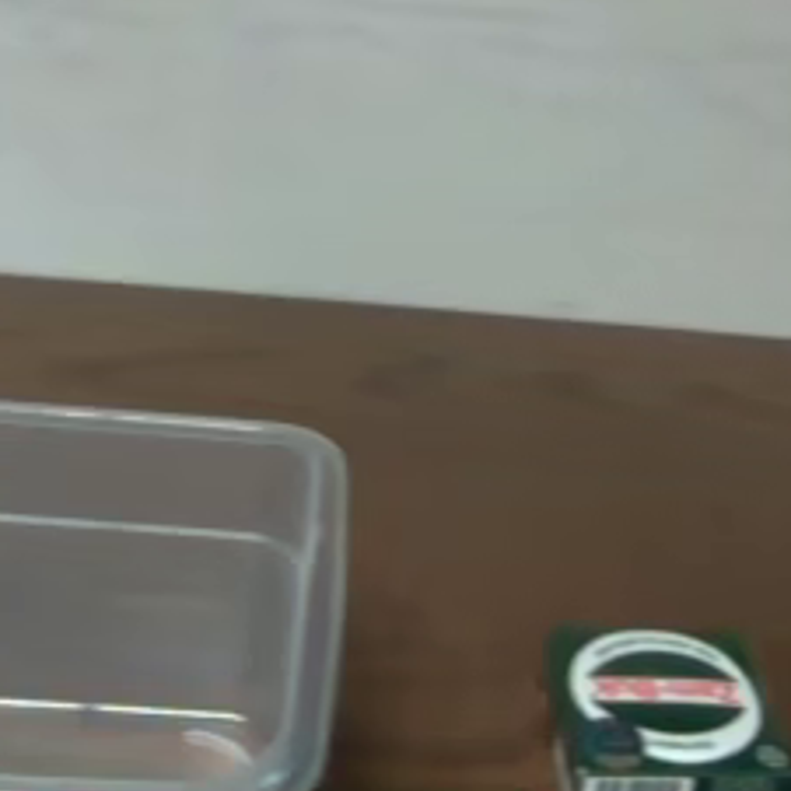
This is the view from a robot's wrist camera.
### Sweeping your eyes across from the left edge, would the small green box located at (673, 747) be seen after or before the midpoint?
after

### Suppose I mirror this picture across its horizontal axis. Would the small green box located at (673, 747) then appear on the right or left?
right

